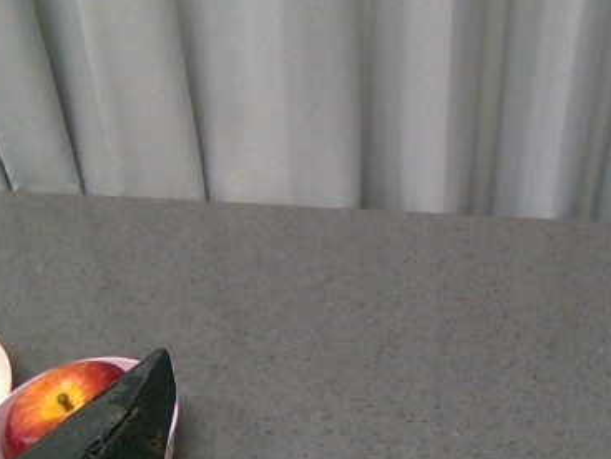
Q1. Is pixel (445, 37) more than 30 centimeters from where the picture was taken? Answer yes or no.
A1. Yes

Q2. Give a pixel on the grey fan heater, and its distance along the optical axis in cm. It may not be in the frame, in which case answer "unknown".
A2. unknown

